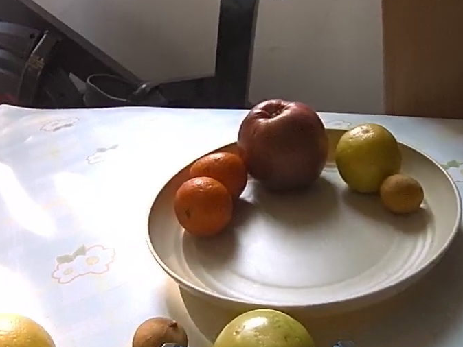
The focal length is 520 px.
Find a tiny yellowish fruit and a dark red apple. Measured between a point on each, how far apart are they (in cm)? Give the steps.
Tiny yellowish fruit: at (402, 193), depth ~ 31.9 cm
Dark red apple: at (282, 144), depth ~ 33.7 cm
Offset across the image ~ 8.3 cm
Depth offset = 33.7 - 31.9 = 1.8 cm
Straight-line distance = sqrt(offset across the image**2 + depth offset**2) = sqrt(8.3**2 + 1.8**2) = 8.5 cm
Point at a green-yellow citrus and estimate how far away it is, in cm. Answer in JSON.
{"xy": [368, 156], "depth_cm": 33.4}
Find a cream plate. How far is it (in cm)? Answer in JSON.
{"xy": [303, 261], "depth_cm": 30.6}
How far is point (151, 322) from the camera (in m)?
0.25
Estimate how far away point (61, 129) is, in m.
0.55
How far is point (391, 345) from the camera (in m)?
0.25
